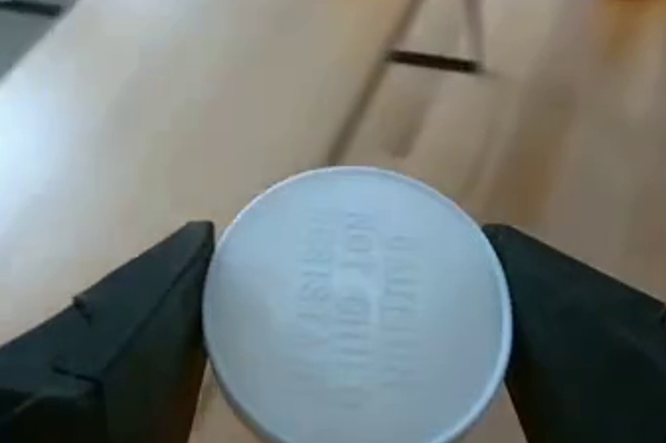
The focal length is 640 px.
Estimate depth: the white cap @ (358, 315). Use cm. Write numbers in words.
Nine centimetres
